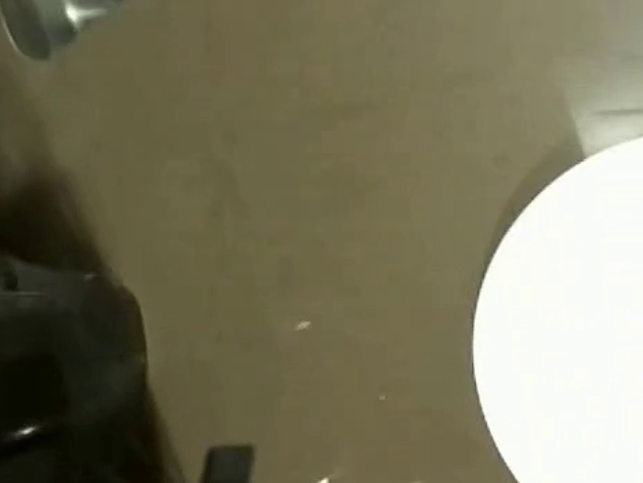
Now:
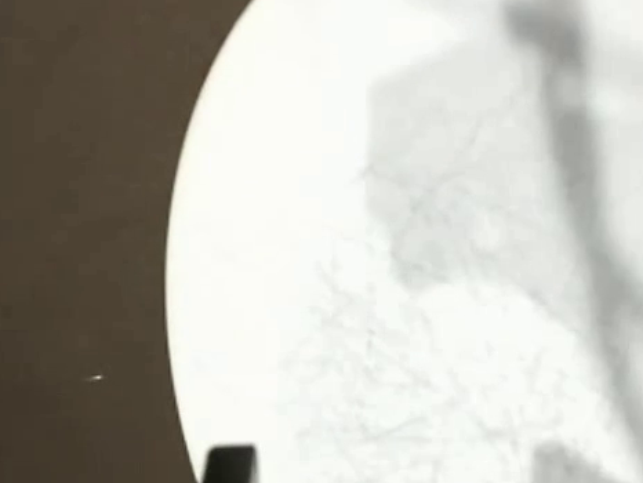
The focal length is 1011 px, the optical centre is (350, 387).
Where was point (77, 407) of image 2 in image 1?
[316, 350]
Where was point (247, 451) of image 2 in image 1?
on the gripper
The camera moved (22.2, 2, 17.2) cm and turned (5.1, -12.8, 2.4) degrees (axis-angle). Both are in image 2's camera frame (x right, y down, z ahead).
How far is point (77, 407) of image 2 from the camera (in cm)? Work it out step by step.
In image 1: (316, 350)
Lens distortion: small
Corrected for the turn = (316, 350) rotated by (-5.1, 12.8, -2.4) degrees = (545, 437)
Parallax in x = 545 - 77 = 468 px
Pixels from centre = 545 - 350 = 195 px
Depth = (focal length * move right - pixels from centre * move ahead) / parallax = (1011 * 22.2 - 195 * 17.2) / 468 = (22444.2 - 3354) / 468 = 19090.2 / 468 = 40.8 cm
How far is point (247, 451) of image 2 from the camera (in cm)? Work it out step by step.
In image 1: it moves with the camera, so can't triangulate
Depth by eye ≈ 15.2 cm
